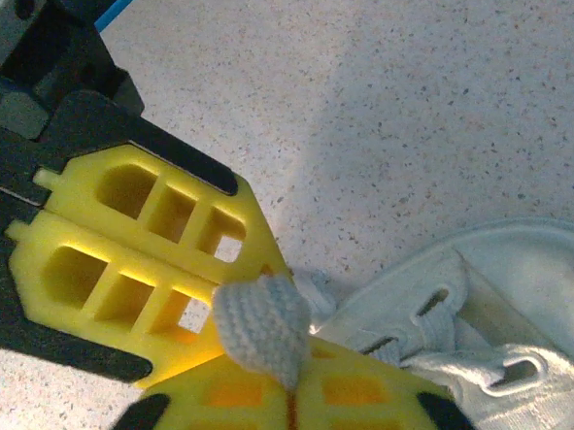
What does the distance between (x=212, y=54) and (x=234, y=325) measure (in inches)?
13.84

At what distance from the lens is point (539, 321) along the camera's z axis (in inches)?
5.56

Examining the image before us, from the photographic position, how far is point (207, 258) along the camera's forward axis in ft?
0.280

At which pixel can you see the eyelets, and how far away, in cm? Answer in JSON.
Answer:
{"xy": [434, 302], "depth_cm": 16.1}

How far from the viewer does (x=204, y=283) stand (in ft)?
0.277

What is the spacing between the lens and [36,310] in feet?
0.233

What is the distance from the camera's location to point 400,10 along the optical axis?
0.965ft

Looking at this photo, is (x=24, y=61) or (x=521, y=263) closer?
(x=24, y=61)

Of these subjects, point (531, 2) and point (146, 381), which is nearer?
point (146, 381)

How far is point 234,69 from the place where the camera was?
0.349m

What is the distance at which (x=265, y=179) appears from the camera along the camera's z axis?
0.938 feet

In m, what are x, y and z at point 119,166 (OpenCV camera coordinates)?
(-0.035, -0.010, 0.079)

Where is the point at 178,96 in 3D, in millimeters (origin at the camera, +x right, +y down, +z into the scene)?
(-106, -116, 369)

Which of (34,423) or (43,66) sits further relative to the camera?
(34,423)

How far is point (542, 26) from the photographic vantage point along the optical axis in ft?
0.788

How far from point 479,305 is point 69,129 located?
6.06 inches

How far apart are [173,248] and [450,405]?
0.060 metres

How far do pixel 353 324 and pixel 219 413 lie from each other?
0.121 m
